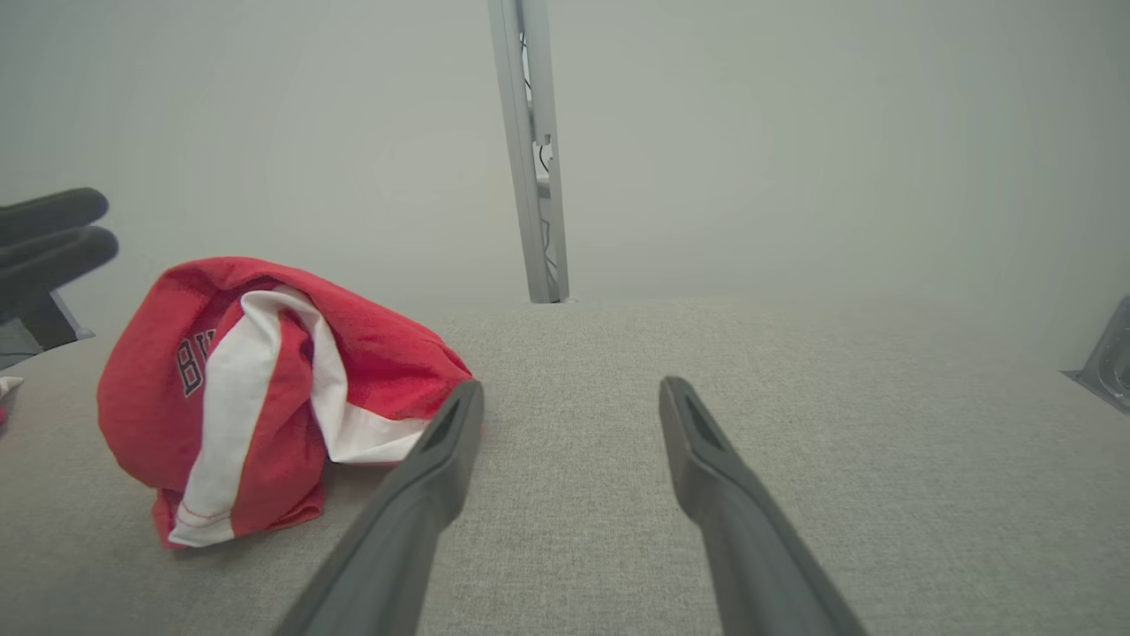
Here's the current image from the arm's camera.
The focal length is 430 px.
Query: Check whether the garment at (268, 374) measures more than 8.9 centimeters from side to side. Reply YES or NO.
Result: YES
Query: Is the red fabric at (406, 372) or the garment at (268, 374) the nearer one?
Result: the garment
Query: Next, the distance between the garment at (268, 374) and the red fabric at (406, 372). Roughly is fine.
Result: 6 centimeters
